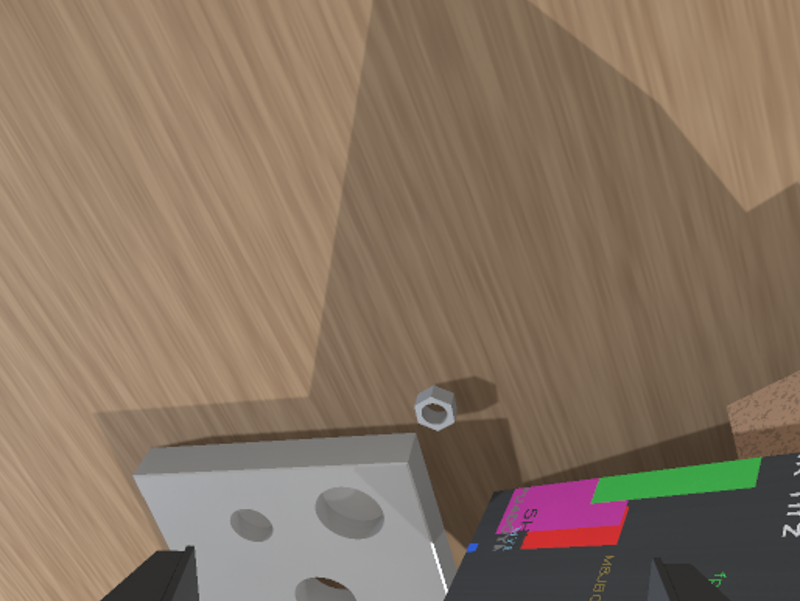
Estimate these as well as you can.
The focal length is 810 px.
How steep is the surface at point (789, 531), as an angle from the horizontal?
about 90°
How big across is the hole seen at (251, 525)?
about 13 millimetres
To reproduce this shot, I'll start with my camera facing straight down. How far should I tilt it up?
about 34°
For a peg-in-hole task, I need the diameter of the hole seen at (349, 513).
about 19 millimetres
